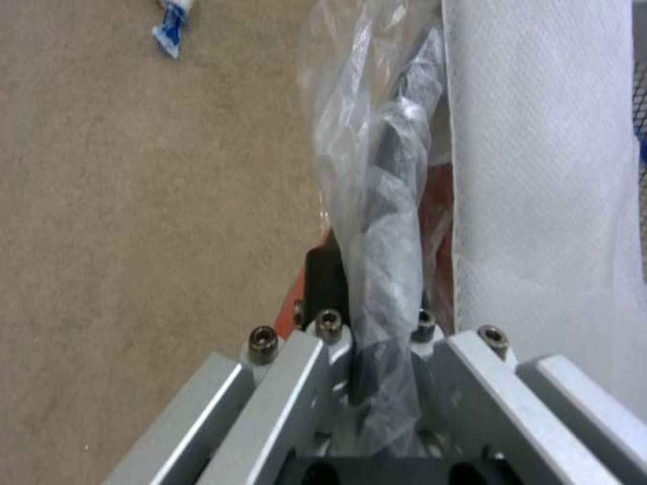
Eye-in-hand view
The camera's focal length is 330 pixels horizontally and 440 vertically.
From this vantage point, how far off is the blue-white wrapper scrap near <172, 23> in millimeters? Answer: 555
From this vantage point, how far off is the spot at pixel <259, 291> in millimeters? Answer: 460
From this vantage point, how far off is the spot at pixel <178, 341> in millimeters? Answer: 414
From this vantage point, how far off is the spot at pixel <284, 285> in millimeters? Answer: 472
